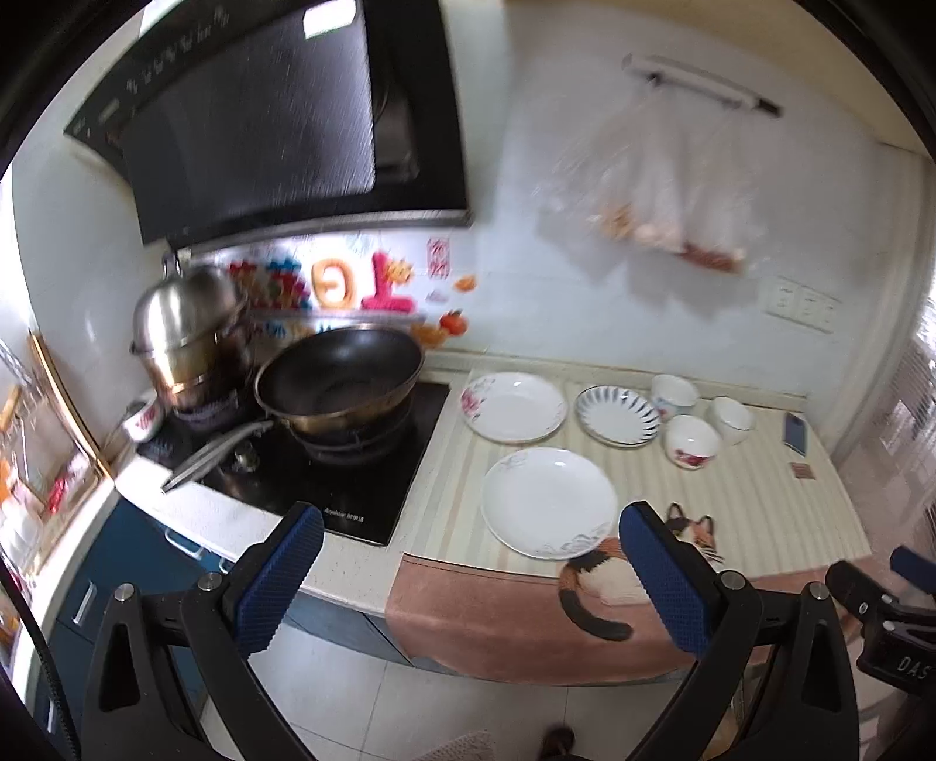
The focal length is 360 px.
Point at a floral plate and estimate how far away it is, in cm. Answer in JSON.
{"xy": [515, 407], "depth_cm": 72.6}
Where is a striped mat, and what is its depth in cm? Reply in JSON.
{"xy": [755, 498], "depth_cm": 50.6}
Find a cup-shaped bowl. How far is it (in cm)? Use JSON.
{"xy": [673, 394], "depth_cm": 69.6}
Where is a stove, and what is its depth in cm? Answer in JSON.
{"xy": [305, 469], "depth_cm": 58.1}
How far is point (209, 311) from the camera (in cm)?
54.8
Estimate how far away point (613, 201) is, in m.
0.486
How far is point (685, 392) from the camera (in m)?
0.682
